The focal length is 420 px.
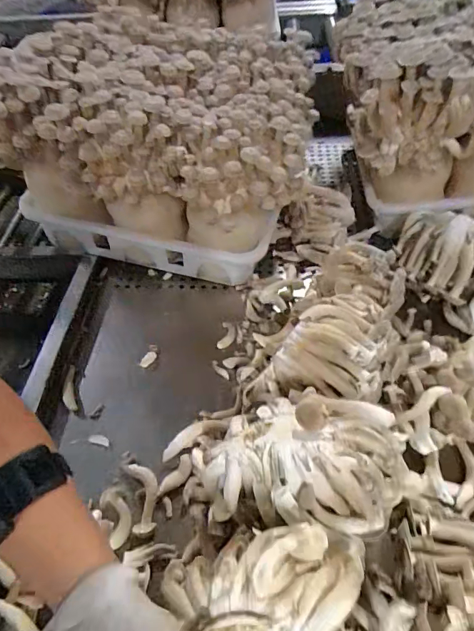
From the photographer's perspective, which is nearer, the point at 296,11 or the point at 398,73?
the point at 398,73

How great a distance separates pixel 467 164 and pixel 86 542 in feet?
2.53

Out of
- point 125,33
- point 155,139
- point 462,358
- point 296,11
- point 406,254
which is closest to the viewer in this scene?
point 462,358

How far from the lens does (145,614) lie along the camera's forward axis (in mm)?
282

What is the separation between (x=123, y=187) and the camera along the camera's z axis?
24.78 inches

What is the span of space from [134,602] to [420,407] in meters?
0.38

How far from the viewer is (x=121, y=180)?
62.1cm

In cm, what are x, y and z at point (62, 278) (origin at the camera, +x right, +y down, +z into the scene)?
(-76.6, -16.0, 186.7)

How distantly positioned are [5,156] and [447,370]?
0.69m

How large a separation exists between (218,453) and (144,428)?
0.18m

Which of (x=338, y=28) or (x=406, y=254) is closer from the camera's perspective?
(x=406, y=254)

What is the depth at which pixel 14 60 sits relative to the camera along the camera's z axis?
24.65 inches

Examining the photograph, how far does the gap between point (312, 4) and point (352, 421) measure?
1.82 metres

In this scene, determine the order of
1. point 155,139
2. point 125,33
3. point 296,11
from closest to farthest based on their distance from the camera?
point 155,139, point 125,33, point 296,11

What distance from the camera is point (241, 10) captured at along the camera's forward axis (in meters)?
1.11

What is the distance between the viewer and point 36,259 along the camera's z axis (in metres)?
1.78

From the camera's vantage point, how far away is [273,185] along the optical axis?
0.58 meters

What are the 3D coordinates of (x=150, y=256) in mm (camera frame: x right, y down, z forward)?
(-159, -108, 781)

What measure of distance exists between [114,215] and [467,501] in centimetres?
66.0

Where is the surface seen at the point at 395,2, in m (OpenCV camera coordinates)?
(0.291, -0.572, 0.767)

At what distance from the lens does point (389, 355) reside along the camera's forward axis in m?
0.51

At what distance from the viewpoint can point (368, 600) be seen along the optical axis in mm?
414

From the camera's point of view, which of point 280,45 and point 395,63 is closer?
point 395,63
